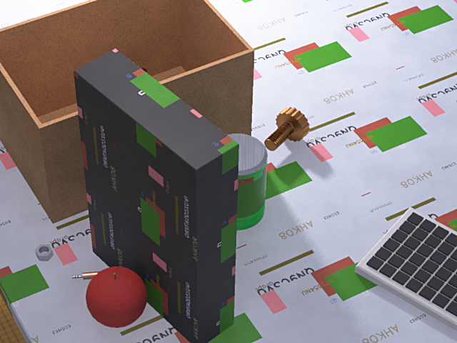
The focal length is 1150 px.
When you look at this picture and think about how far things are from the camera, which would you say is nearer, the bolt at (288,128) or the box at (160,194)?
the box
I want to know how far the nut at (44,249) is from the camera.
4.8 feet
Which is closest to the camera between pixel (61,1) and pixel (352,240)?
pixel (352,240)
Need depth of pixel (348,122) from the camera.
5.4 feet
What's the distance from my viewpoint to pixel (8,213)?
4.9 feet
